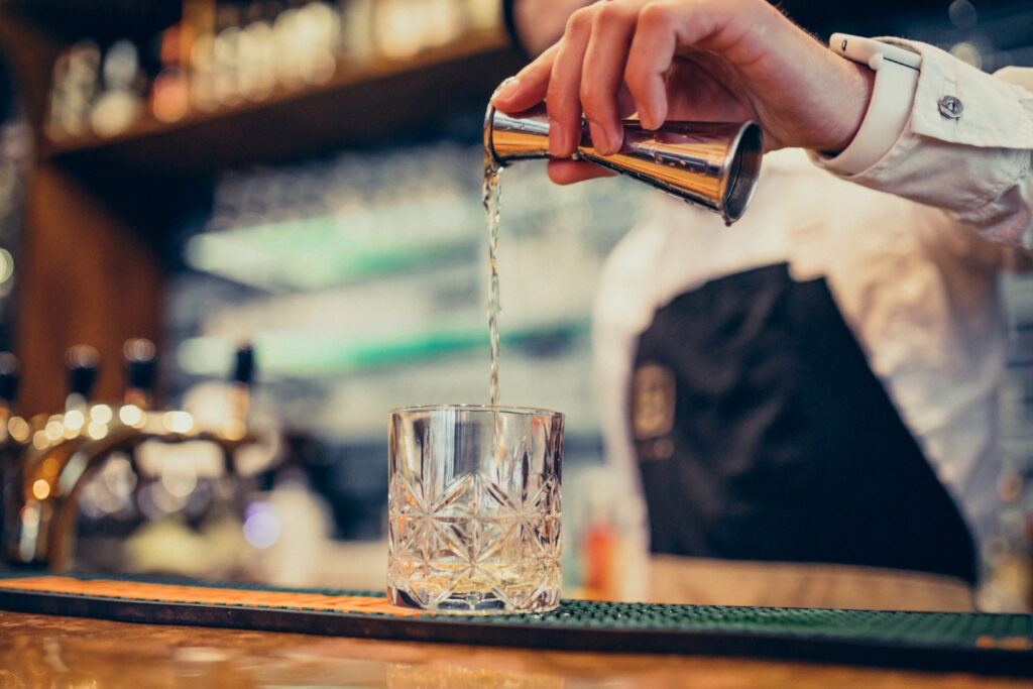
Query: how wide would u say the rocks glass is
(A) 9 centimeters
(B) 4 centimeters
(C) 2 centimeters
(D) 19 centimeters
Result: A
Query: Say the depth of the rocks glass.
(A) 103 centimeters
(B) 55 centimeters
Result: B
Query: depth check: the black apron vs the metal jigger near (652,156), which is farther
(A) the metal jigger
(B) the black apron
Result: B
